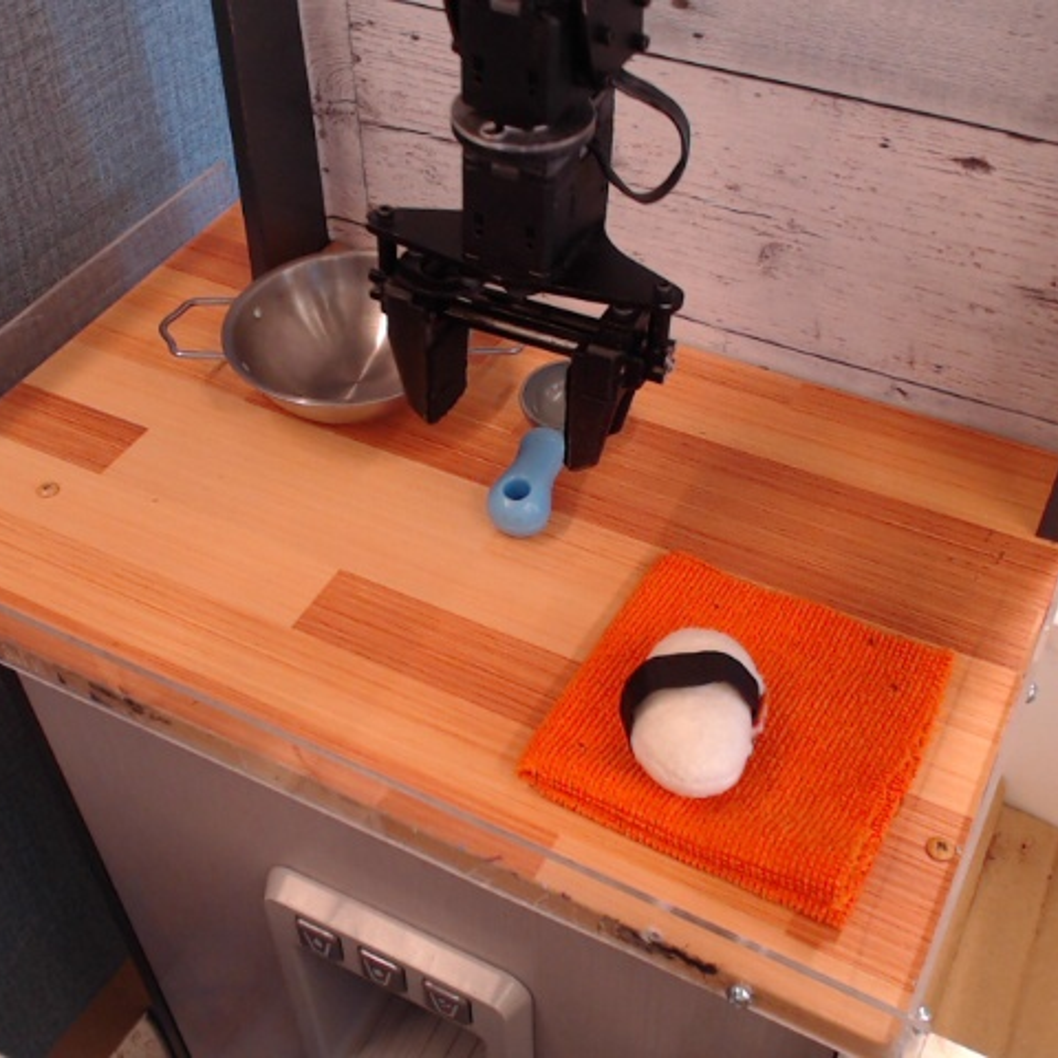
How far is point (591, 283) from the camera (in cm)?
38.9
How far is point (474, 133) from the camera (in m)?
0.359
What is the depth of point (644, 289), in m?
0.387
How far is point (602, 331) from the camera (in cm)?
39.6
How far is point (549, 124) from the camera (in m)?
0.355
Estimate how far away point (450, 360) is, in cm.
44.4
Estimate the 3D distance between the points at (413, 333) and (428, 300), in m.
0.012
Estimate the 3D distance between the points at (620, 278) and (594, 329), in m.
0.019
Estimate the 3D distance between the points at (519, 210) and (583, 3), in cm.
6.2
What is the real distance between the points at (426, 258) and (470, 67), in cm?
7.5
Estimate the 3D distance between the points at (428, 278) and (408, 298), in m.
0.012
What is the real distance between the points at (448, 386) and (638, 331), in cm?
8.0
